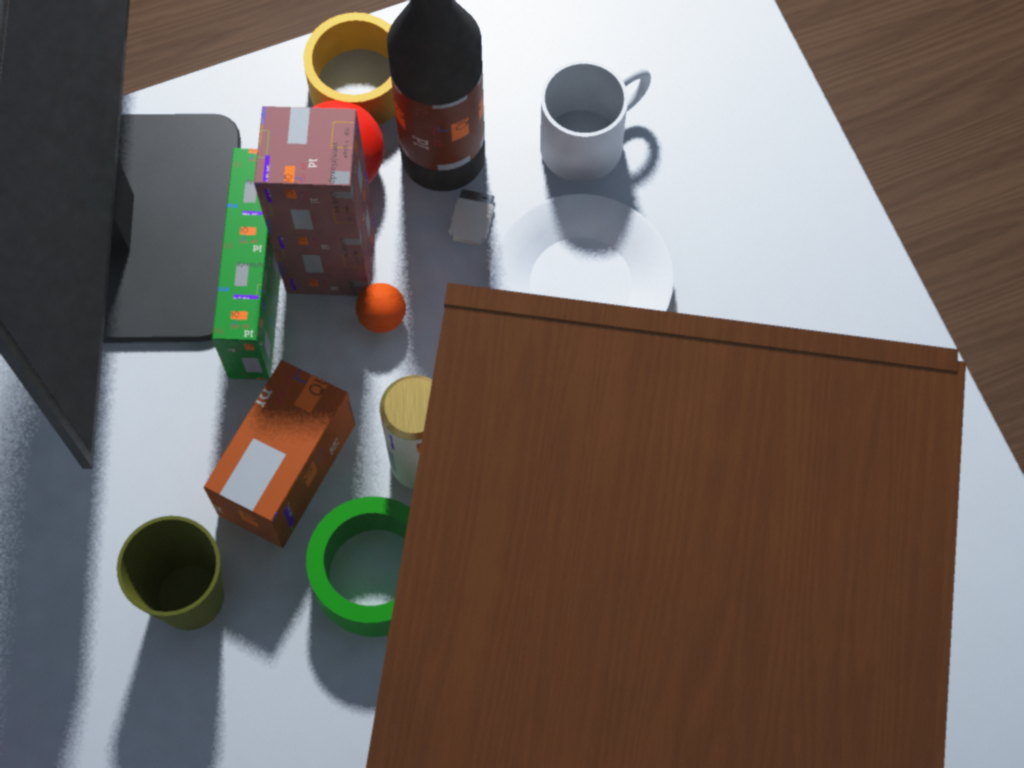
**Question:** Where along the depth axis is the spot at (180,38), counting from the camera? [feet] Round it. Tell me briefly.
**Answer:** Roughly 8 feet.

**Question:** Determine whether the plate at (584,254) is located at a distance greater than 8 feet from the camera. Yes or no?
**Answer:** No.

**Question:** please estimate depth for the ball at (380,307)
[feet] Round it. Tell me briefly.
**Answer:** Roughly 5 feet.

